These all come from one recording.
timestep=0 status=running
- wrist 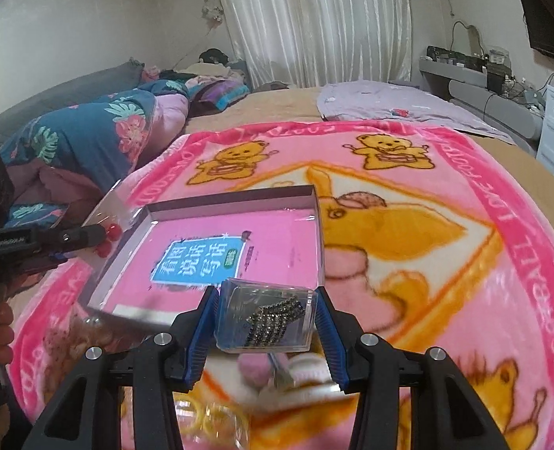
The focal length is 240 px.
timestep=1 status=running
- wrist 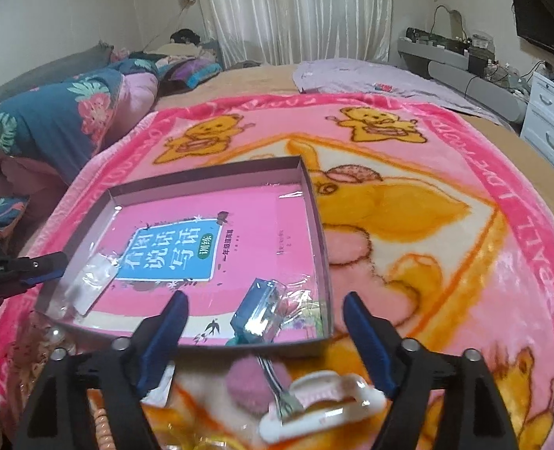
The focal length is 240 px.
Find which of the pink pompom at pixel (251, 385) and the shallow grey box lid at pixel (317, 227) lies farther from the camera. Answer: shallow grey box lid
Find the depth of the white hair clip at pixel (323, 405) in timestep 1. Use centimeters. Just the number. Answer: 10.8
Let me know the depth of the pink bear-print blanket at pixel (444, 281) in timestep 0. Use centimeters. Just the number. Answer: 21.7
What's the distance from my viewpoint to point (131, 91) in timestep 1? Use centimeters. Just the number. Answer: 62.5
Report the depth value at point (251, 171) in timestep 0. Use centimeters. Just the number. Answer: 48.7
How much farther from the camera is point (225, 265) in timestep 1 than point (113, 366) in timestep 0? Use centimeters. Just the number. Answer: 16.1
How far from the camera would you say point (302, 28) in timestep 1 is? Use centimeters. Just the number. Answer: 183.5
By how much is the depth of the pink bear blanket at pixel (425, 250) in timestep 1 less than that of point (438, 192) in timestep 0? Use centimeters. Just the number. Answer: 13.4
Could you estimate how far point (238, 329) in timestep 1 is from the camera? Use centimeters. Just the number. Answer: 14.5
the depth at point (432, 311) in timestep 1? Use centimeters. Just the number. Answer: 16.2
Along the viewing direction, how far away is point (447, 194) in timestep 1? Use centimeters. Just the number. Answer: 26.5
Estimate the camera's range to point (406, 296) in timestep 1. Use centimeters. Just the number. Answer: 17.8
